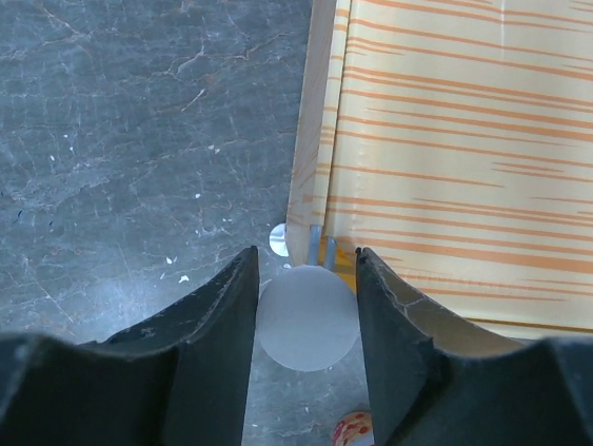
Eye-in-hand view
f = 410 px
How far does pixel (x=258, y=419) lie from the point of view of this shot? Close to 45.7 cm.
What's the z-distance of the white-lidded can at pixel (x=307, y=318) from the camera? Roughly 14.0 cm from the viewpoint.
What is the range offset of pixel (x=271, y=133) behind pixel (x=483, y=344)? 38.0 cm.
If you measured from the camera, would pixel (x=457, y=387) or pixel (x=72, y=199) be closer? Pixel (x=457, y=387) is nearer.
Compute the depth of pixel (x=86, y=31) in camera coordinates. It's 42.8 cm away.
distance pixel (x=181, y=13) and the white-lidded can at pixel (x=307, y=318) About 41.0 cm apart.
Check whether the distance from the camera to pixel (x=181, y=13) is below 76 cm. Yes.
